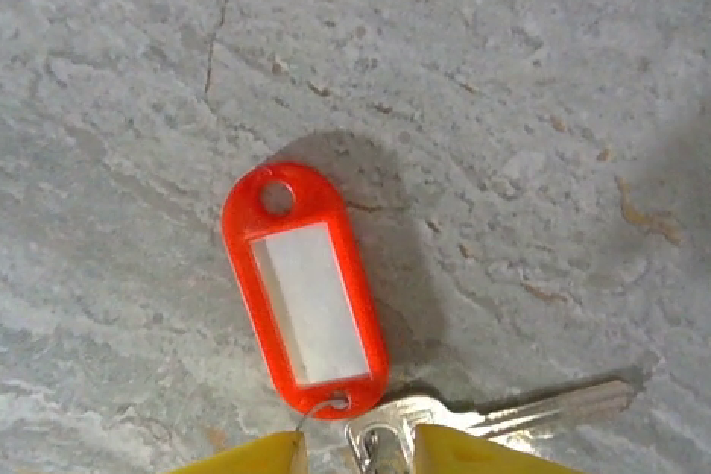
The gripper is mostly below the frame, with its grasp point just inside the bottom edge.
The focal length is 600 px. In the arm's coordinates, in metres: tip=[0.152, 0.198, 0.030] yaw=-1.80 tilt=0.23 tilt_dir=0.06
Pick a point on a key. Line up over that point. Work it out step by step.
Key: at (535, 409)
Going straight down, the gripper lands at: (366, 408)
Gap right in the picture: about 0.031 m
Gap up in the picture: about -0.002 m
Picture right, in the arm's axes = (cos(yaw), sin(yaw)) = (cos(-1.80), sin(-1.80)) = (-0.227, -0.974)
Picture up, in the arm's axes = (-sin(yaw), cos(yaw)) = (0.974, -0.227)
Move = gap right * picture right + gap up * picture up = 0.031 * (-0.227, -0.974) + (-0.002) * (0.974, -0.227) = (-0.009, -0.030) m
New position = tip + move = (0.152, 0.198) + (-0.009, -0.030) = (0.143, 0.168) m
Length of the move = sqrt((-0.009)^2 + (-0.030)^2) = 0.031 m
Lined up before moving (within 0.02 m)? 0.031 >= 0.02, so no
